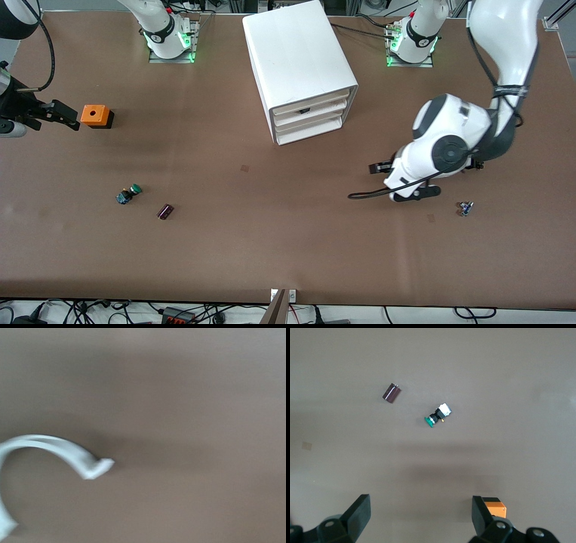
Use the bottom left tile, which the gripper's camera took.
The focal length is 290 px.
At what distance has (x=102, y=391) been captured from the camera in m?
0.342

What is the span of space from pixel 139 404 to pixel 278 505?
21.1 centimetres

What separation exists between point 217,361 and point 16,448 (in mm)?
264

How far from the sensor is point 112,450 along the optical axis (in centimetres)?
36.1

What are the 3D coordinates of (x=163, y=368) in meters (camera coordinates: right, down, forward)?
(0.023, -0.073, 0.322)

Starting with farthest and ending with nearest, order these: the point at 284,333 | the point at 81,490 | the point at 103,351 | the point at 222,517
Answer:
the point at 81,490 → the point at 222,517 → the point at 103,351 → the point at 284,333

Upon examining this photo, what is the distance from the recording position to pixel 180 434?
1.115 ft

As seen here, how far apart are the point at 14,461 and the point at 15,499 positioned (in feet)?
0.181

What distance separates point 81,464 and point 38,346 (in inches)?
5.40

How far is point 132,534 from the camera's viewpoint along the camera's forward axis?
15.45 inches

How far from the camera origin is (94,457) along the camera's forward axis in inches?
14.48

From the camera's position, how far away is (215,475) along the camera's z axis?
0.347 metres

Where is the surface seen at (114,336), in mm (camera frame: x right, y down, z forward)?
(-30, -105, 322)

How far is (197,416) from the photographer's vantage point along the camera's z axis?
13.01 inches

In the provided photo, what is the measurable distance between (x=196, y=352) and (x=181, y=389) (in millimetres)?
42

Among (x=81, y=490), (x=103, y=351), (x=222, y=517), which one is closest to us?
(x=103, y=351)

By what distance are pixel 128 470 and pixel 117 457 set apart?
0.83 inches

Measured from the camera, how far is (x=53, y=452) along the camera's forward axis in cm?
37.5

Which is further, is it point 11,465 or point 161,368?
point 11,465

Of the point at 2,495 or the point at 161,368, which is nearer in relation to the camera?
the point at 161,368

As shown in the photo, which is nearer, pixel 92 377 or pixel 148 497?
pixel 92 377

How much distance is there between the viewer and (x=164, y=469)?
14.02 inches

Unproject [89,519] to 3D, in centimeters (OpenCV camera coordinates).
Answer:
(-7.0, 11.3, 39.6)
